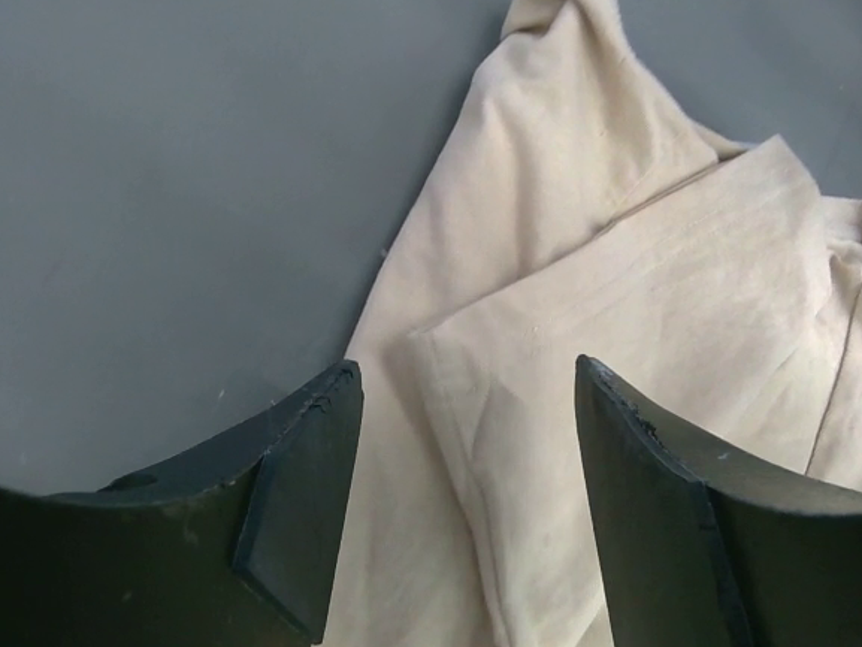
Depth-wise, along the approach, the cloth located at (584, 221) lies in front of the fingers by 6.5 cm.
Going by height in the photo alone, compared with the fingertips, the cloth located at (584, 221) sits higher.
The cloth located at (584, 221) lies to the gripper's right.
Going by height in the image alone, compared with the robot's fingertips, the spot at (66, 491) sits lower.
